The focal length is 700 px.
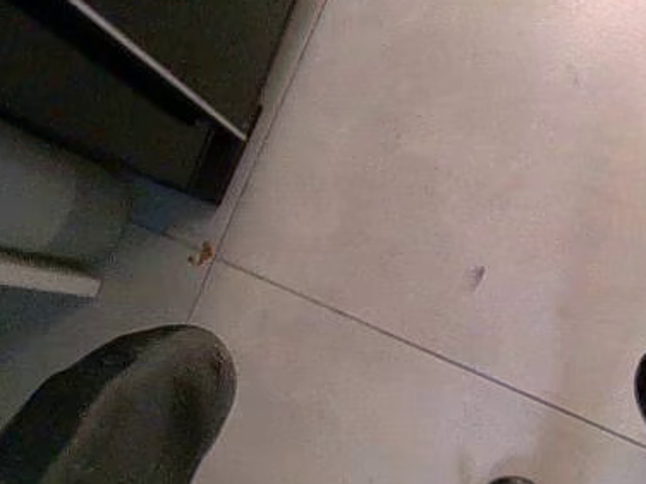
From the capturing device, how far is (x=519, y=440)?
1.904ft

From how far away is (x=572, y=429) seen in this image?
0.566 metres

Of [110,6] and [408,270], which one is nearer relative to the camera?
[110,6]

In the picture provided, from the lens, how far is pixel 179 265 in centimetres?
69.6

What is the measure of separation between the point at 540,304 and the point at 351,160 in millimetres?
220

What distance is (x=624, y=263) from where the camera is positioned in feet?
1.888

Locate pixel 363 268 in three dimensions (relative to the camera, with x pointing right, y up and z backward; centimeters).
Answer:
(3.8, -2.6, -64.5)

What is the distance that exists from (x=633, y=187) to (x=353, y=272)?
257mm

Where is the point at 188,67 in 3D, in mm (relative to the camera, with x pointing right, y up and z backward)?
(-108, 140, -591)

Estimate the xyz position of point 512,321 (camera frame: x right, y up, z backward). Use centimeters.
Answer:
(16.6, -7.0, -59.6)

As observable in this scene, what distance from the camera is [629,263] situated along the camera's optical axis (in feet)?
1.885

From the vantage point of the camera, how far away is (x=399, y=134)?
0.655 meters

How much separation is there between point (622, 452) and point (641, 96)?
306 millimetres

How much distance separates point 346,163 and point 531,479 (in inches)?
13.04

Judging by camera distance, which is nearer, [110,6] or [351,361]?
[110,6]

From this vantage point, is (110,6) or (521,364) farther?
(521,364)

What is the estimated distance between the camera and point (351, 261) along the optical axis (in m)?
0.649

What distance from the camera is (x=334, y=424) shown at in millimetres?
631

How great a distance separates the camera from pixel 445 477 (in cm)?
59.5

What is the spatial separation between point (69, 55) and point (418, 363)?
14.40 inches

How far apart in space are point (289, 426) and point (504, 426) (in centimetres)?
19.7
